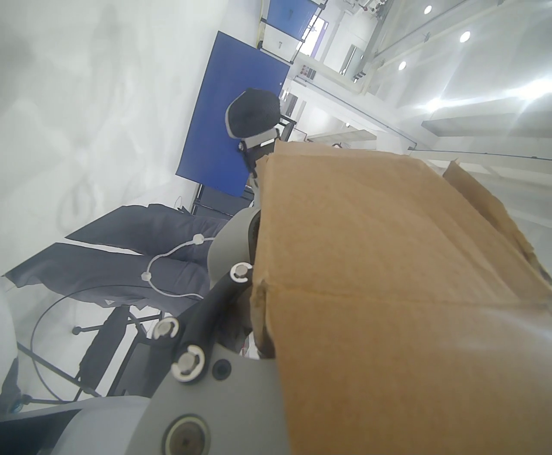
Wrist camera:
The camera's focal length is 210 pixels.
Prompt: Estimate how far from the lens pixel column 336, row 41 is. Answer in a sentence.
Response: That's 495.7 cm.

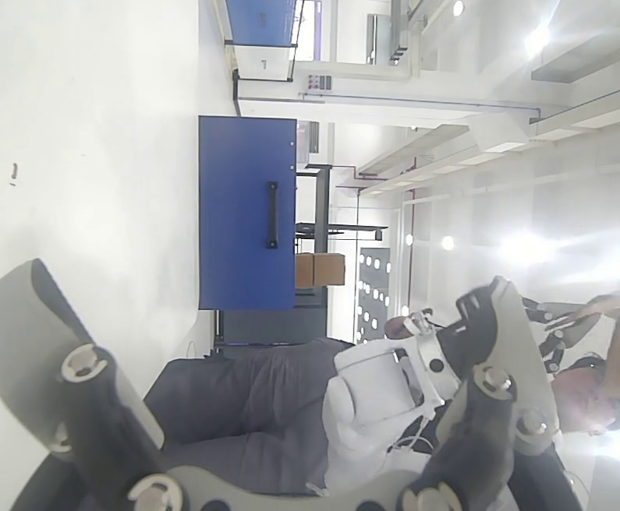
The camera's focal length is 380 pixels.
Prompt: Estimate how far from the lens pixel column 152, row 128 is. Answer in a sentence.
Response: That's 41.0 cm.

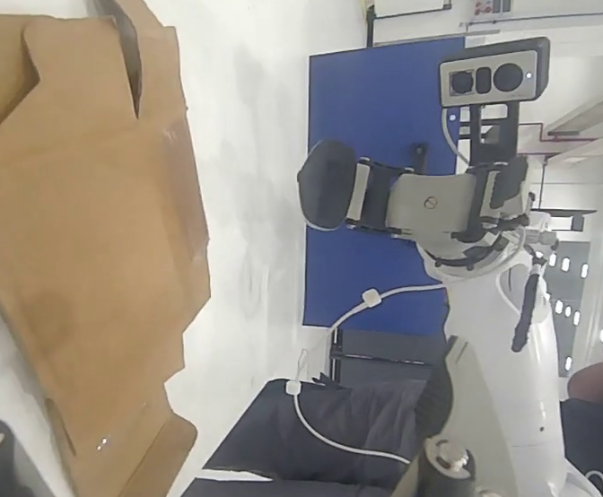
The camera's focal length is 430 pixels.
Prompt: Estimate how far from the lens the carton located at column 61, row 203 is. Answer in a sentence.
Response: That's 14.4 cm.

